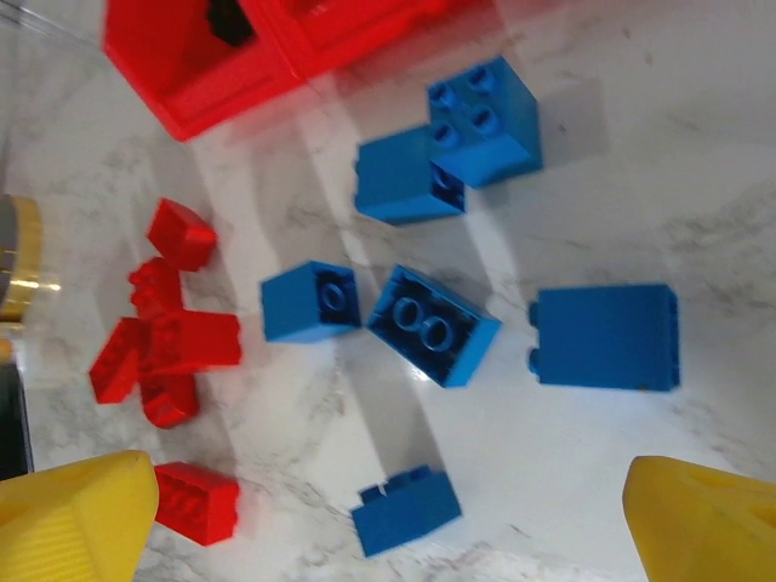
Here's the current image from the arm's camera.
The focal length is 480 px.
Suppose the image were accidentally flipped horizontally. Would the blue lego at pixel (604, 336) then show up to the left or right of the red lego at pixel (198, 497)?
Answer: left
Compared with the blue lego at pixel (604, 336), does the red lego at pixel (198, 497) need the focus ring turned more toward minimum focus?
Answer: no
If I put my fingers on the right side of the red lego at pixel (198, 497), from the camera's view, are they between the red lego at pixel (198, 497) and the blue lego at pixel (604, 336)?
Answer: yes
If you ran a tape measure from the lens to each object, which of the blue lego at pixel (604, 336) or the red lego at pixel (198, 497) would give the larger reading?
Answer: the red lego
